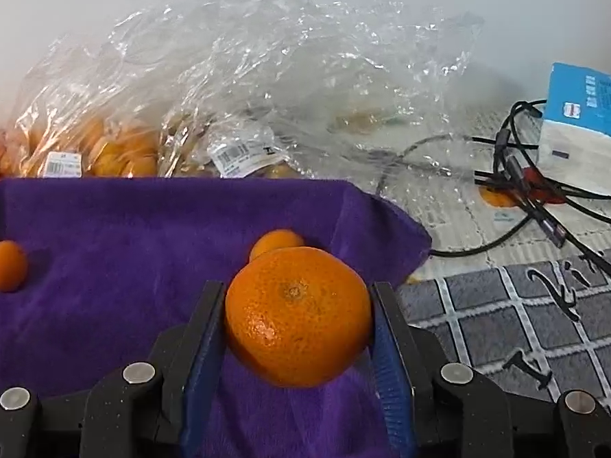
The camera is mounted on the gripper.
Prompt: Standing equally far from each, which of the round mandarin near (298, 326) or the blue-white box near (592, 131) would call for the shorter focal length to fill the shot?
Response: The blue-white box

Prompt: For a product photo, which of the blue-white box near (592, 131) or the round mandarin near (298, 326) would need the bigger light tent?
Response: The blue-white box

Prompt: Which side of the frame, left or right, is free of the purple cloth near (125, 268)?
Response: Right

